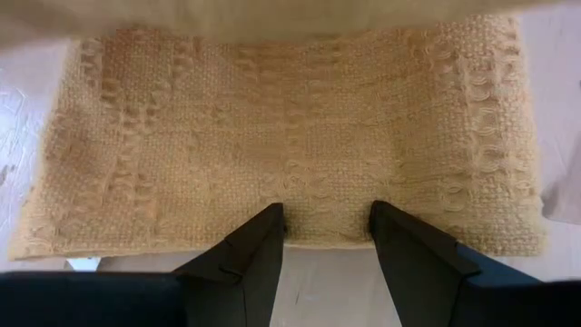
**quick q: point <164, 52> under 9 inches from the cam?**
Yes

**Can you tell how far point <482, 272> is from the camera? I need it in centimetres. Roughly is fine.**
6

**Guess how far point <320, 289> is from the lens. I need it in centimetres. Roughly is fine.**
11

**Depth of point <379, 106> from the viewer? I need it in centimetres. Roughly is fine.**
12

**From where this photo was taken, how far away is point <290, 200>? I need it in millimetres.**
114

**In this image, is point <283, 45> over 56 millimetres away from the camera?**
Yes

